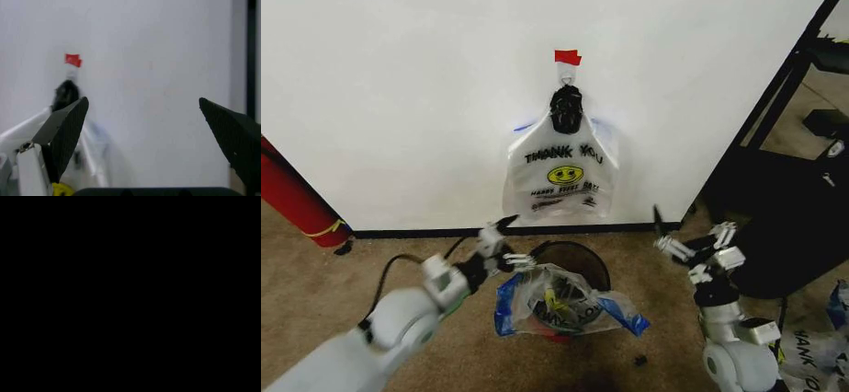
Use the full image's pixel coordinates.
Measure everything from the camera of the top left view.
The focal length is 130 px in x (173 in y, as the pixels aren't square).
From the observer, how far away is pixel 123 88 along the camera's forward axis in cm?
42.5

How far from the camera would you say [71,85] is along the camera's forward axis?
1.336ft

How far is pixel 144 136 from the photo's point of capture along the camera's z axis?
0.410 meters

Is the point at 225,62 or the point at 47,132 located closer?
the point at 47,132

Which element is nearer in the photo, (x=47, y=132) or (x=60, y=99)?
(x=47, y=132)

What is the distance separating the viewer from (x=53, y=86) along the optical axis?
44.0cm

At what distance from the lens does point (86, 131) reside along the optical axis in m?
0.370

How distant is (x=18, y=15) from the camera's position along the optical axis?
0.467 metres

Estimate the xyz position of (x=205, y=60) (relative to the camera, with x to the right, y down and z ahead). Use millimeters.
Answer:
(236, -89, 414)

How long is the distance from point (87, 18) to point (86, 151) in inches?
12.90

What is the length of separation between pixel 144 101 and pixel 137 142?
3.91 inches

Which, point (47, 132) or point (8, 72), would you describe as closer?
point (47, 132)

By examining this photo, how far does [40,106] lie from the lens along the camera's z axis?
17.20 inches

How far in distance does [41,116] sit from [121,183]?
0.285 meters

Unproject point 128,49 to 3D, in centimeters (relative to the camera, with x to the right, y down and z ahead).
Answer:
(-0.3, -12.0, 43.3)

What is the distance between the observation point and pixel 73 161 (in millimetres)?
386

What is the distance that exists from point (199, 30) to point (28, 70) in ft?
1.892

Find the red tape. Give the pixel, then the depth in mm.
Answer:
[73, 60], 443 mm
